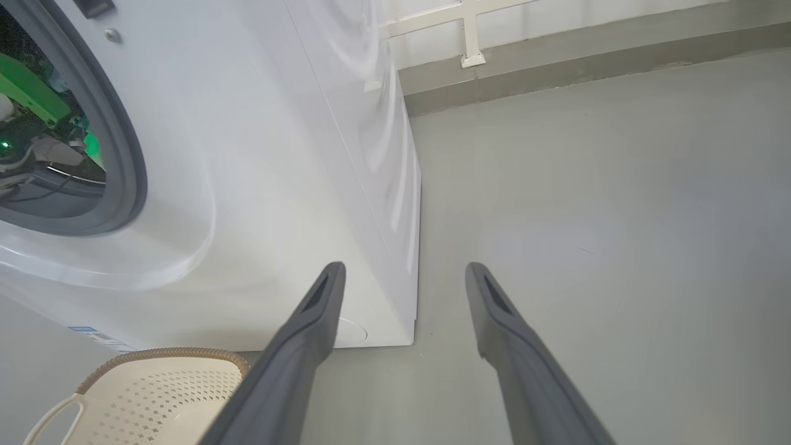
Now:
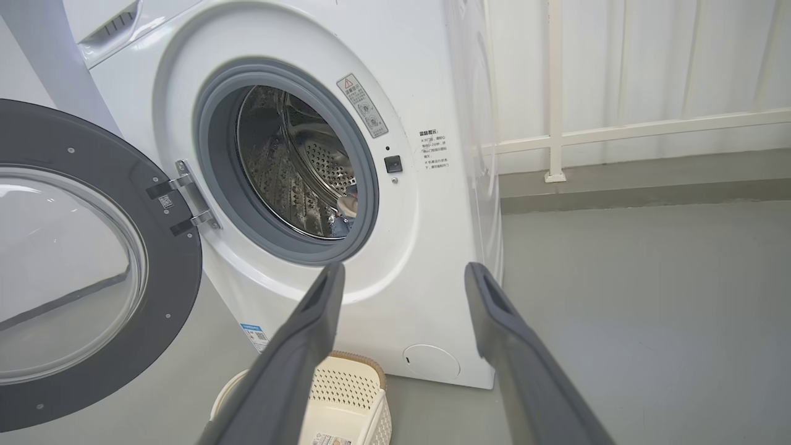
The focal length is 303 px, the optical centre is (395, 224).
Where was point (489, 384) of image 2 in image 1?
[407, 340]
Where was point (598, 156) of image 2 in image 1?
[519, 28]
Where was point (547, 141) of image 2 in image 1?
[459, 9]
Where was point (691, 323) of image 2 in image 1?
[633, 213]
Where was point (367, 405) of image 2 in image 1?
hidden
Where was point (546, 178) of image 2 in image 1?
[463, 62]
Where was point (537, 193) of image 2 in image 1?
[453, 82]
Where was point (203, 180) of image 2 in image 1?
out of view
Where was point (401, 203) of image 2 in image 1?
[156, 91]
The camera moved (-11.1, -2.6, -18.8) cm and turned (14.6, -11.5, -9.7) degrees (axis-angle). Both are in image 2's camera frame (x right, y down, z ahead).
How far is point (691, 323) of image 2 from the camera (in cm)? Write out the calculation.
In image 1: (633, 213)
Lens distortion: too large to triangulate
Depth by eye ≈ 57.9 cm
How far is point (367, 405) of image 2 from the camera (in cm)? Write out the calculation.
In image 1: hidden, so can't triangulate
Depth by eye ≈ 56.2 cm
